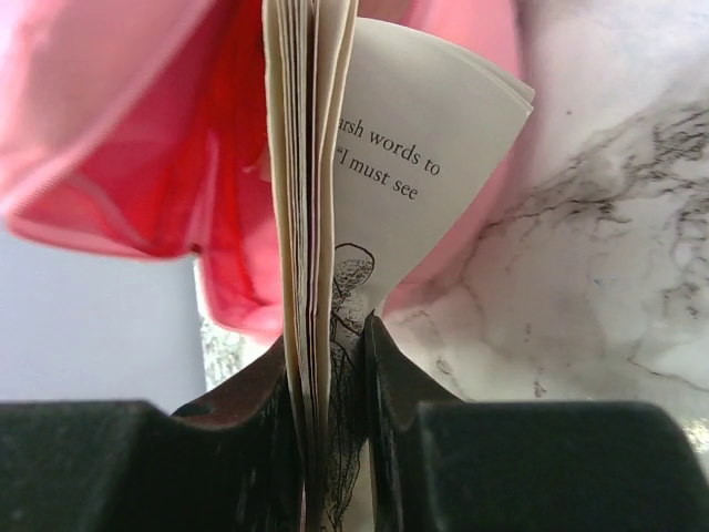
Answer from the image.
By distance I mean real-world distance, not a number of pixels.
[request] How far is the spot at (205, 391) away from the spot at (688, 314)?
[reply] 0.80 m
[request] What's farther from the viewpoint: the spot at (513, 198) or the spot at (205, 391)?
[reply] the spot at (205, 391)
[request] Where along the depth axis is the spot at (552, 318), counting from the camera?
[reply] 0.22 m
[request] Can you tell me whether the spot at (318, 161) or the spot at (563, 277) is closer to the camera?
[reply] the spot at (318, 161)
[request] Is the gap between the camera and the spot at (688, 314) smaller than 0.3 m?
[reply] yep
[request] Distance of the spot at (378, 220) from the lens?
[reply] 0.13 m
